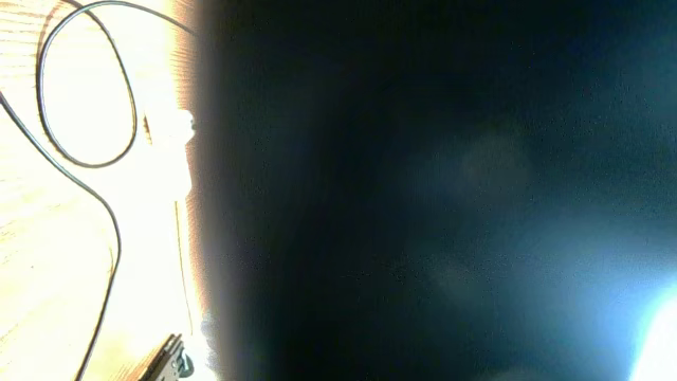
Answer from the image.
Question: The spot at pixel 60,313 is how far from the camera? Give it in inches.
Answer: 14.2

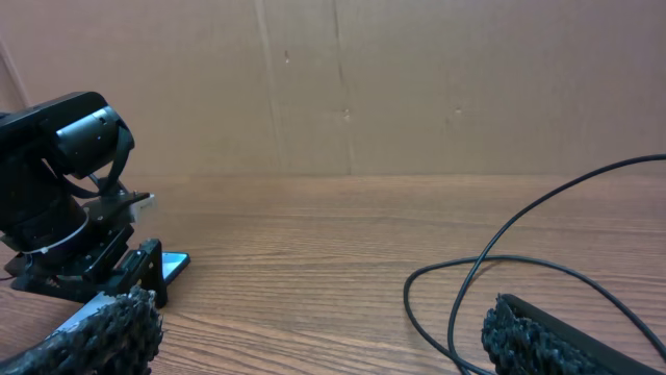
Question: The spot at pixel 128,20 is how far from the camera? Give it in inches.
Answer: 26.2

